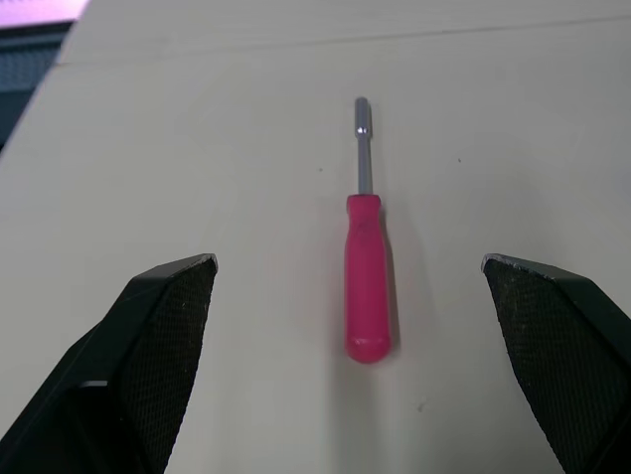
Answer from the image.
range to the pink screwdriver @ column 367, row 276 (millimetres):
180
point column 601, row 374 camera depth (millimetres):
61
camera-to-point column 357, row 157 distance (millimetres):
242
